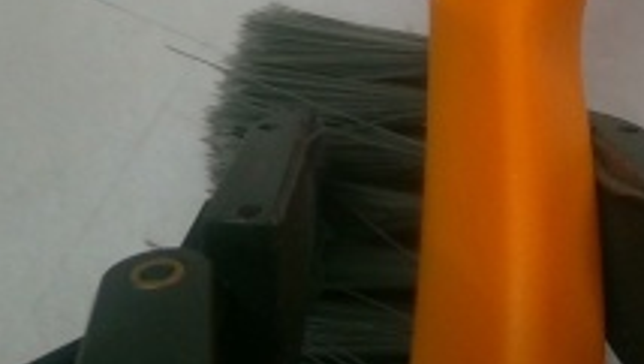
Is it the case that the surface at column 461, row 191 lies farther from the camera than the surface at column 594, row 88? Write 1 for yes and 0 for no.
0
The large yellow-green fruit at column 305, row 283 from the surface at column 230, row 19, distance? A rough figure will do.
There isn't a large yellow-green fruit in this view.
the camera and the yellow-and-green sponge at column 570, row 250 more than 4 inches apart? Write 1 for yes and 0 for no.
I can't spot any yellow-and-green sponge.
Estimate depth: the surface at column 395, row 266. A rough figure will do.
approx. 4 inches
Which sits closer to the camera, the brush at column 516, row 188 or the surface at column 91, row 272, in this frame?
the brush at column 516, row 188
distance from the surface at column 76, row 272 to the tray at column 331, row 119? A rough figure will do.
This photo doesn't show any tray.
